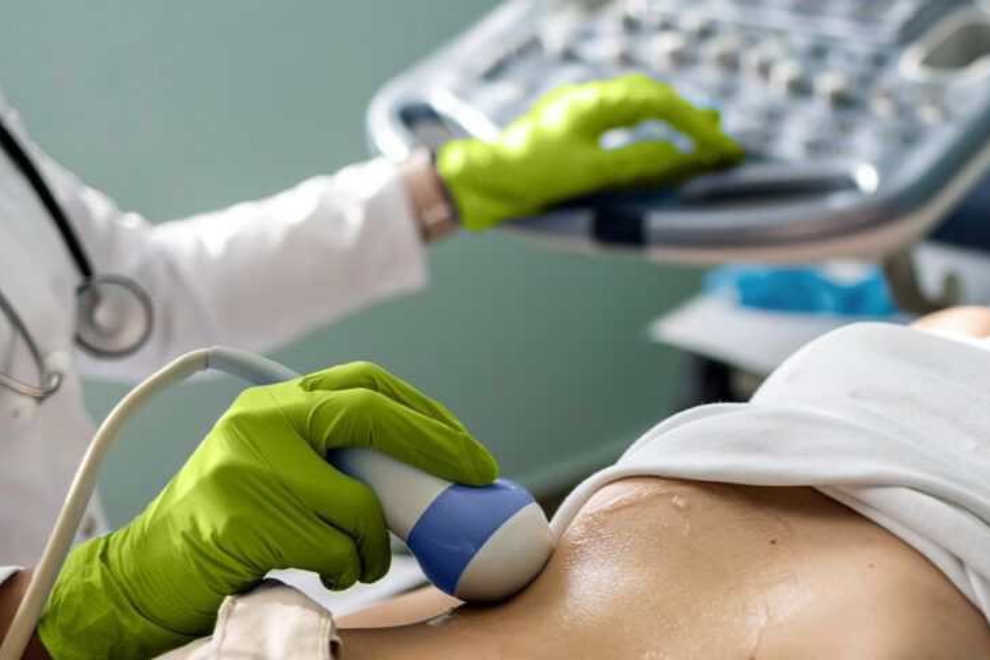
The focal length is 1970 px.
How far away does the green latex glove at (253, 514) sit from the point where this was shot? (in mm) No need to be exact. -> Roughly 753 millimeters.
